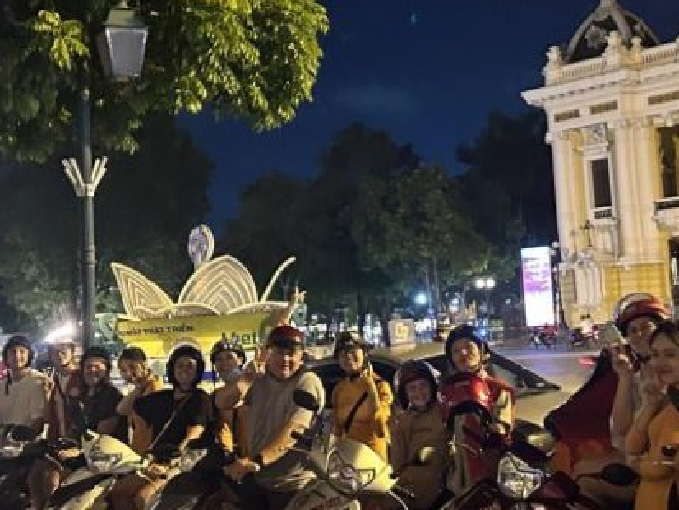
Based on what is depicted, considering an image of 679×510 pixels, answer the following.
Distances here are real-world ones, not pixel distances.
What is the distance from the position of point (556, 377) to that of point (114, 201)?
16.4m

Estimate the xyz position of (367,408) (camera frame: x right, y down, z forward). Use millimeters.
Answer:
(160, 837, 6640)

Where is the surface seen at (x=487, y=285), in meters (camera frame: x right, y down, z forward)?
(7.53, 1.52, 60.48)

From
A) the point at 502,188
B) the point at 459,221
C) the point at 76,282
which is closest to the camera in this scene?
the point at 76,282

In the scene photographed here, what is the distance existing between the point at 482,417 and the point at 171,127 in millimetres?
30037

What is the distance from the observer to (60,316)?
134 ft

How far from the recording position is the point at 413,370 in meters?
6.64

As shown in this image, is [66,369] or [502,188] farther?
[502,188]

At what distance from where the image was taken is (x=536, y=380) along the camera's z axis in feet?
37.5

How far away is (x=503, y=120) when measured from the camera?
66.4 meters

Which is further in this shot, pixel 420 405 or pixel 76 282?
pixel 76 282

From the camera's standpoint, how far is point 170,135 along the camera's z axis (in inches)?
1415

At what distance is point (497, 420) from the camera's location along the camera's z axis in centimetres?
583

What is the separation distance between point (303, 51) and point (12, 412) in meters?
4.51

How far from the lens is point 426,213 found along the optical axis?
51459 mm

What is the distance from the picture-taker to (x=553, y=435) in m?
6.80

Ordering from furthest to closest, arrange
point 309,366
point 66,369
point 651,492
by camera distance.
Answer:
point 66,369
point 309,366
point 651,492

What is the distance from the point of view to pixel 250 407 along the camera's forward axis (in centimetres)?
724

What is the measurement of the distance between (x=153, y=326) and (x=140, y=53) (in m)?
7.57

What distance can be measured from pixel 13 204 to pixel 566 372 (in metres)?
20.2

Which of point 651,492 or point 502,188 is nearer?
point 651,492

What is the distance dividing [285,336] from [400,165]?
46.9 m

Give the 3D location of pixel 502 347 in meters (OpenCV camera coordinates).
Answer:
(6.80, 3.84, 49.80)
